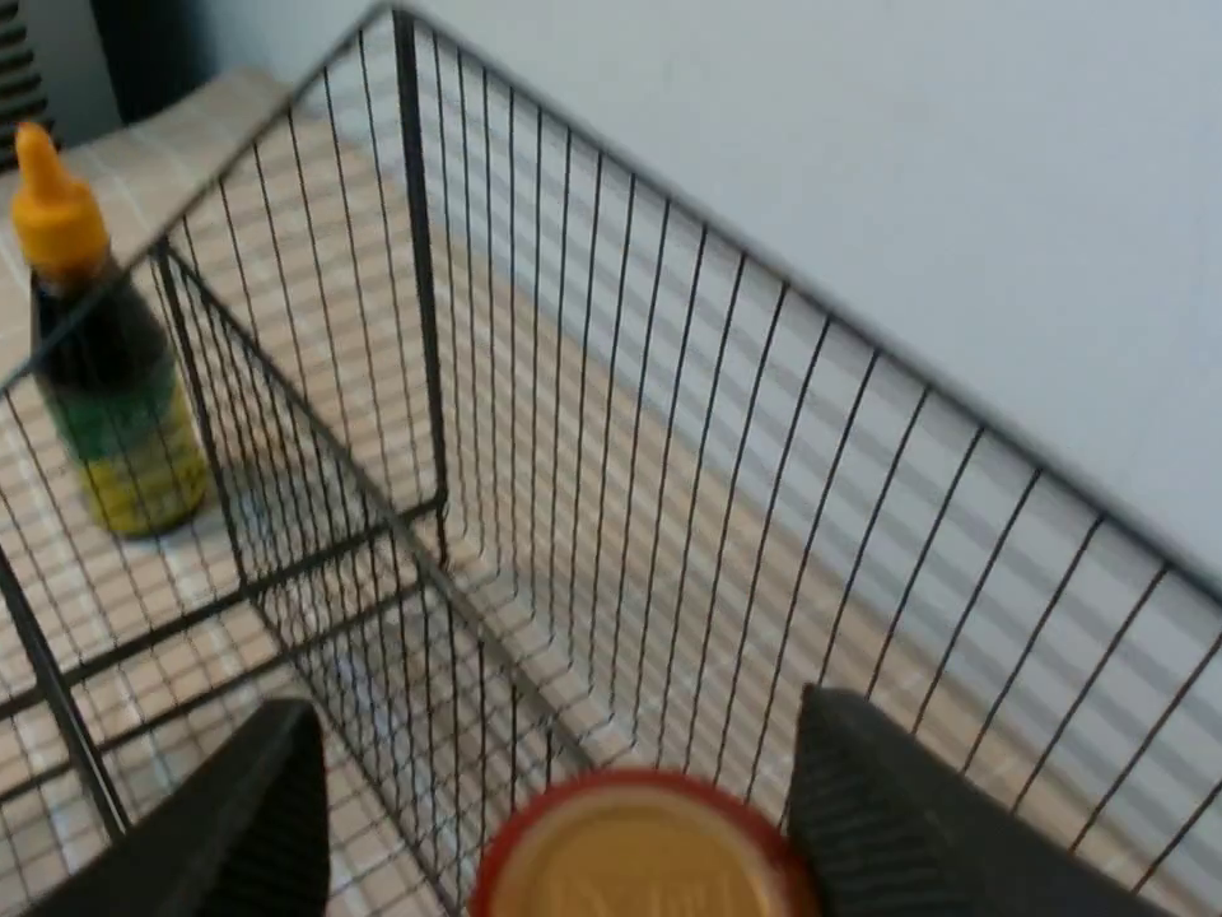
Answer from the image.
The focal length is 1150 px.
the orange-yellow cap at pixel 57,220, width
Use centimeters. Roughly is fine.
roughly 3 cm
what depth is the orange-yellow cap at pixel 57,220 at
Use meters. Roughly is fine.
The depth is 0.45 m.
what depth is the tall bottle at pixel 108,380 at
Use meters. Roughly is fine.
Maybe 0.48 m.
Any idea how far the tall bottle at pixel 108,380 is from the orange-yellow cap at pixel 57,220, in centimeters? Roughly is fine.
~7 cm
